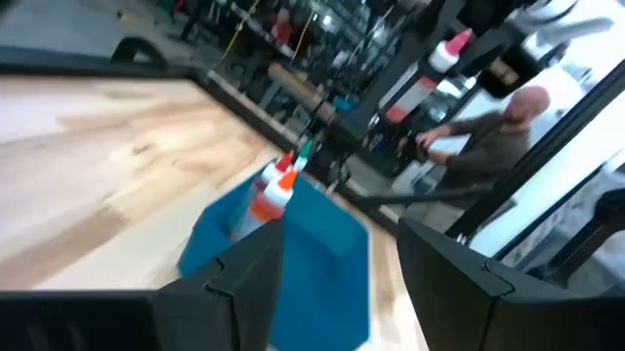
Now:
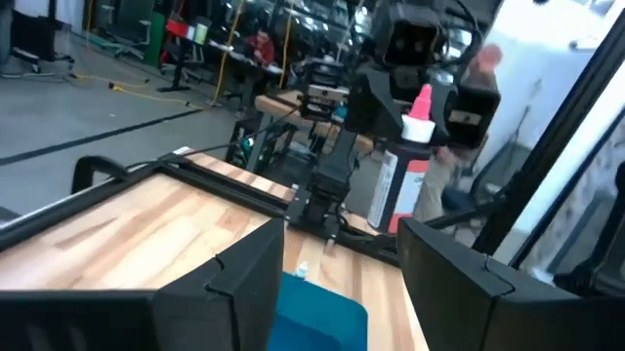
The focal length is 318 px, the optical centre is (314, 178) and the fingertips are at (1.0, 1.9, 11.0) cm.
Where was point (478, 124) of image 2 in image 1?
[511, 83]
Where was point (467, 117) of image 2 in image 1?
[507, 71]
